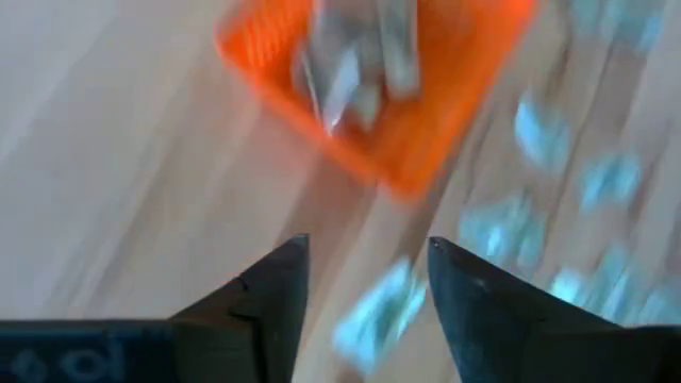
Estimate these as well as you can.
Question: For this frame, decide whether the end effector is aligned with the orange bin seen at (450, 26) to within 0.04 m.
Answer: no

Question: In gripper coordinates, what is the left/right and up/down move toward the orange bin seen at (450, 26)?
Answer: 0.062 m right, 0.084 m up

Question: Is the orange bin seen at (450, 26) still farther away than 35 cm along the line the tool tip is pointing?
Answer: no

